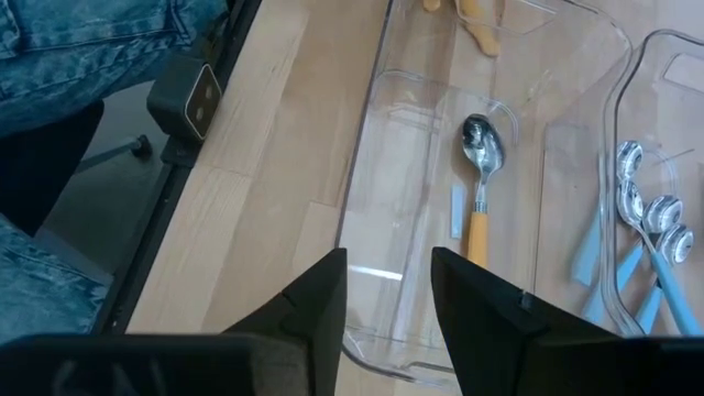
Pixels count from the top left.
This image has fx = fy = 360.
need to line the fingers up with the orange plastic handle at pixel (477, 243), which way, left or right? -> Right.
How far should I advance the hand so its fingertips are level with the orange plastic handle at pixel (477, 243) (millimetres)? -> 153 mm.
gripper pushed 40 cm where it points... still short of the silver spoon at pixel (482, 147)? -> No.
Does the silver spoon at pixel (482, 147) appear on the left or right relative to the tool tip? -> Right.
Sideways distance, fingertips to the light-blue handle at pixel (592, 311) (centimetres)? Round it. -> Right by 18 cm.
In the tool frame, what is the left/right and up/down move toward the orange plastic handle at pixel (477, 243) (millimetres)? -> Right by 85 mm; down by 74 mm.
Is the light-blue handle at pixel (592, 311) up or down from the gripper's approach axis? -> Down.
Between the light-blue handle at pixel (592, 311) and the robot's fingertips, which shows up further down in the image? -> The light-blue handle at pixel (592, 311).
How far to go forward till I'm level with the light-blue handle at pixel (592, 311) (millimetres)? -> 141 mm.
